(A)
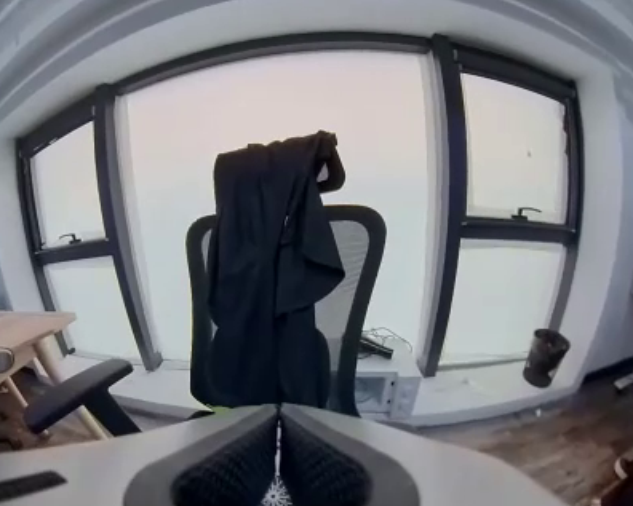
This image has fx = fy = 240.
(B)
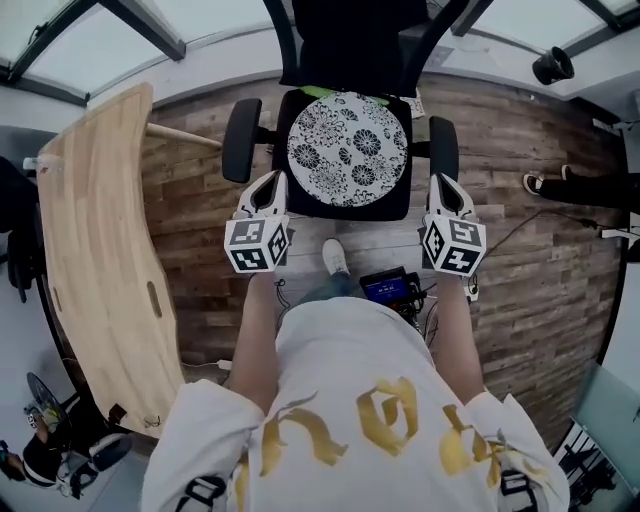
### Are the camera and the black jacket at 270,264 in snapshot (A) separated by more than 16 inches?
yes

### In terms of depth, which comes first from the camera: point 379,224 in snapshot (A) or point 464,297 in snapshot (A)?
point 379,224 in snapshot (A)

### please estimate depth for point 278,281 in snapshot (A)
about 20.5 inches

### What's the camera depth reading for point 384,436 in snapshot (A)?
about 2.8 inches

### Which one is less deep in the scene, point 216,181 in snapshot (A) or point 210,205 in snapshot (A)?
point 216,181 in snapshot (A)

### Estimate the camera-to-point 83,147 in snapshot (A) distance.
about 37.6 inches

